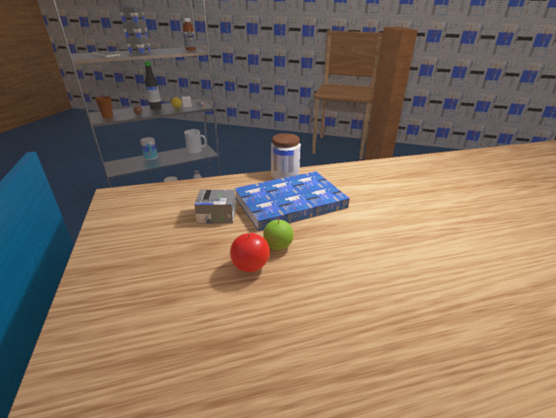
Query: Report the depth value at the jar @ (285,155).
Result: 939 millimetres
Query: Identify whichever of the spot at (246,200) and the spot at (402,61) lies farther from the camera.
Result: the spot at (402,61)
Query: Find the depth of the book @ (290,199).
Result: 848 millimetres
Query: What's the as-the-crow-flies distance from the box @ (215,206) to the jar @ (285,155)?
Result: 266 millimetres
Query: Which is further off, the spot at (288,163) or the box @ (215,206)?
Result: the spot at (288,163)
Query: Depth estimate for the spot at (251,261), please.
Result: 627 millimetres
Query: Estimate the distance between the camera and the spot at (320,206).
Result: 824 millimetres
